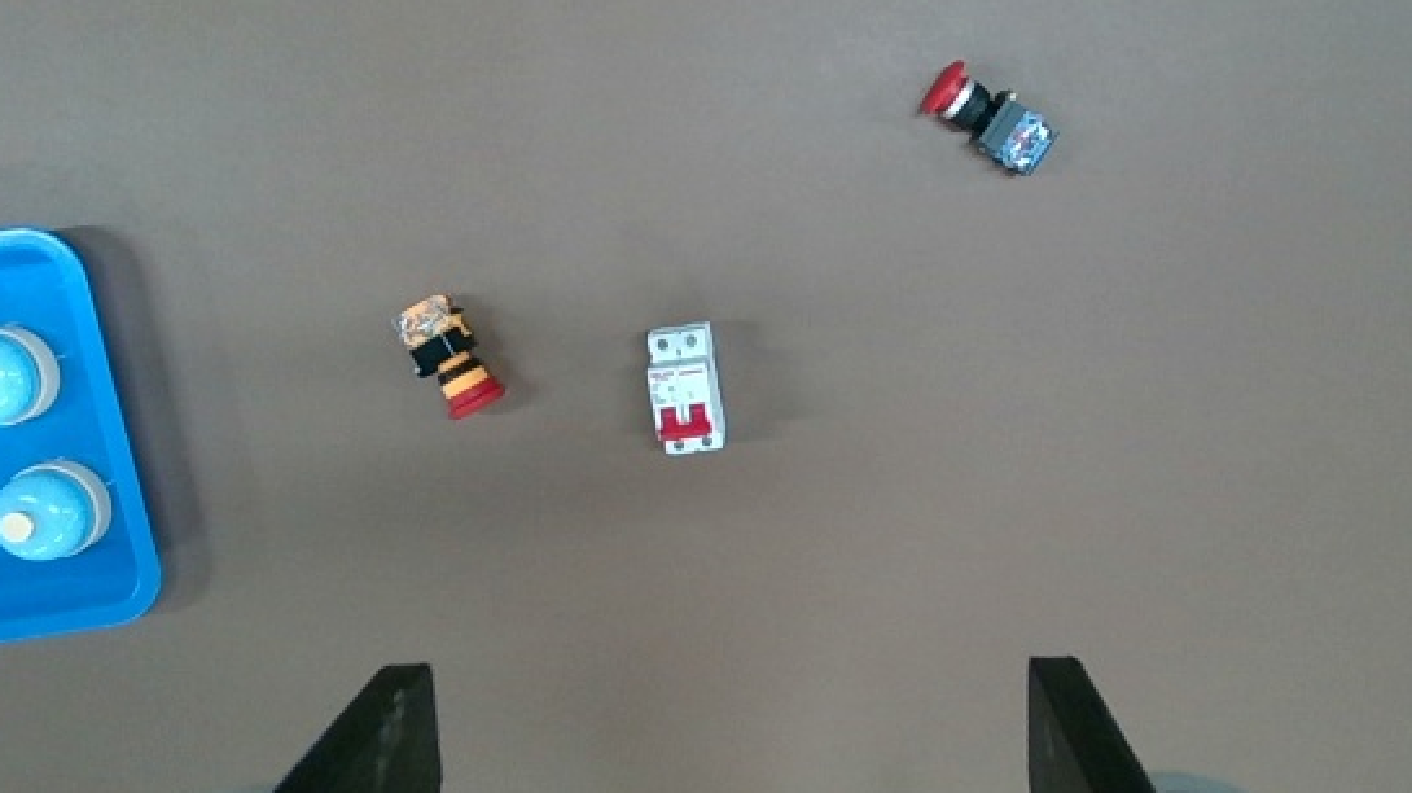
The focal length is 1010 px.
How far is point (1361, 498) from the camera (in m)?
0.68
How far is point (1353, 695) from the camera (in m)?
0.70
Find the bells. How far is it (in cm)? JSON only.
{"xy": [3, 379], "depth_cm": 62.2}
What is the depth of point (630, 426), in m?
0.67
